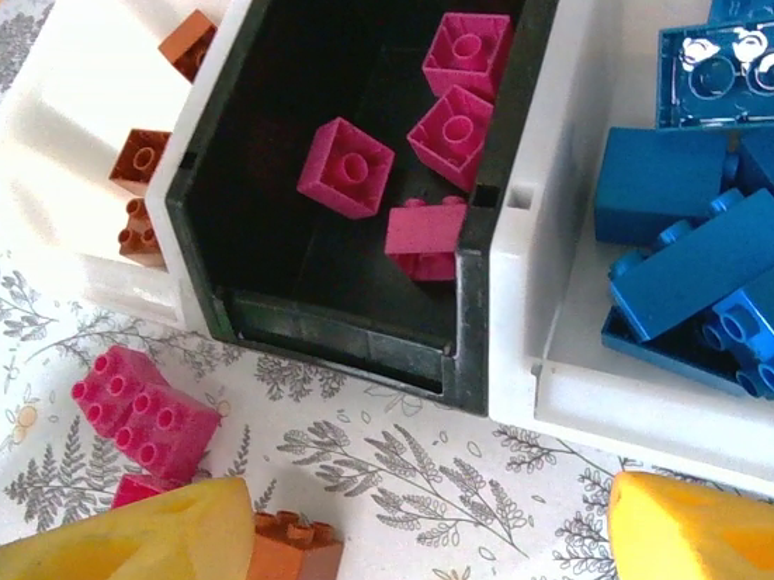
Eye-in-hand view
Q: Which thirds line would the white tray near [555, 382] have to cross the centre of the frame to reach: right or left?
A: left
Q: If this photo were flipped upside down, would the orange brick near [184, 48] appear above the pink brick near [346, 169]?
A: no
Q: Were the white tray near [555, 382] exchanged with an item placed at the very middle of the picture, in which direction, right or left, would the item be carried?
A: right
Q: Suppose a light puff of air blows the pink brick near [346, 169] slightly toward the camera's right. Do the pink brick near [346, 169] and the orange brick near [184, 48] end up closer together or further apart?
A: further apart
Q: To swap the orange brick near [184, 48] and the pink brick near [346, 169], which way should someone at the camera slide the pink brick near [346, 169], right or left?
A: left
Q: After rotating the image 180 degrees, would the pink brick near [346, 169] be shown lower than the orange brick near [184, 48]?
A: no
